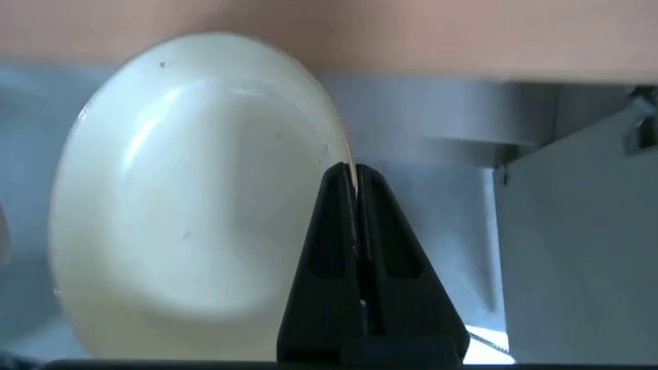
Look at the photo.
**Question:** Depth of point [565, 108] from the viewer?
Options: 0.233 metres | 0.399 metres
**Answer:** 0.399 metres

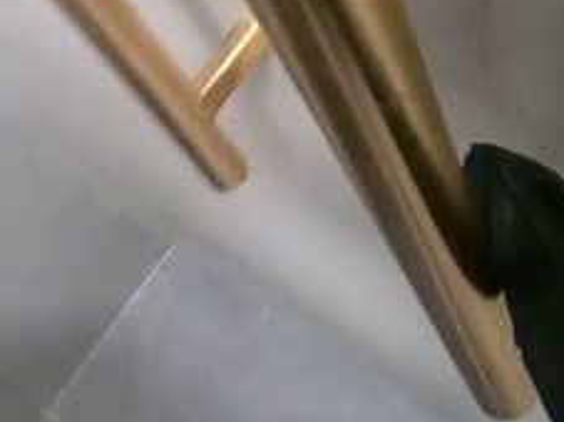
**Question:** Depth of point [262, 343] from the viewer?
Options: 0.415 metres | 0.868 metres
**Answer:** 0.868 metres

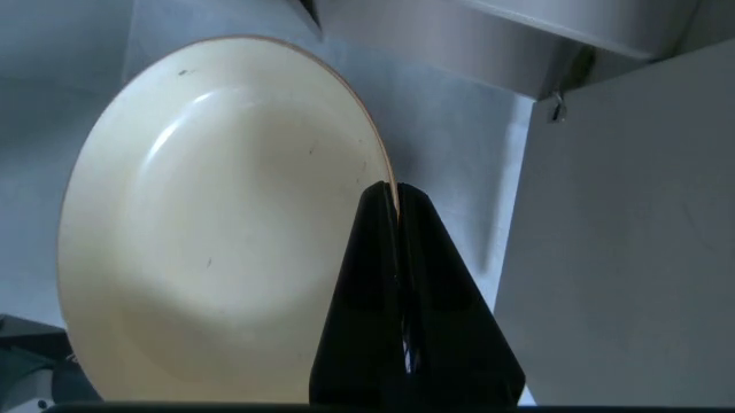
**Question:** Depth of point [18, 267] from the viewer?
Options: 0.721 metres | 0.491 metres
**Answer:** 0.721 metres

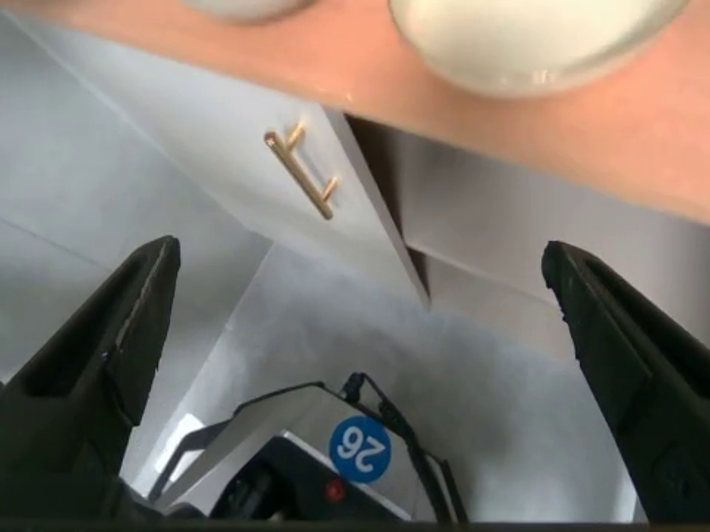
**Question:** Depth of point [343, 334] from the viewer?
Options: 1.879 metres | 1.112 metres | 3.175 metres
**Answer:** 1.112 metres

